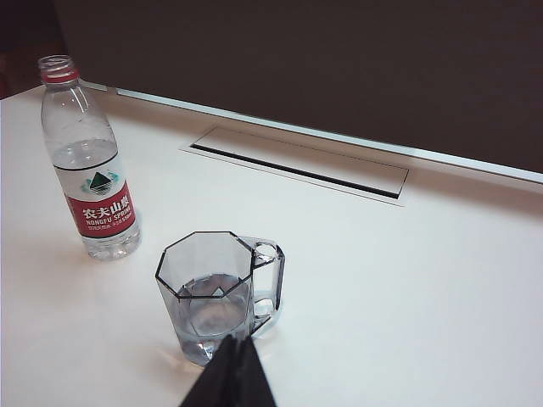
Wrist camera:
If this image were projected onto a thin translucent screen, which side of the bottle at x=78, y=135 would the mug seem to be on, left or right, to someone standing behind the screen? left
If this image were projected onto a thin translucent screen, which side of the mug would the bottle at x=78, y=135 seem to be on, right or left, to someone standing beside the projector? left
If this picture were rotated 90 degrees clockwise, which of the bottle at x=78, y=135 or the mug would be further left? the mug
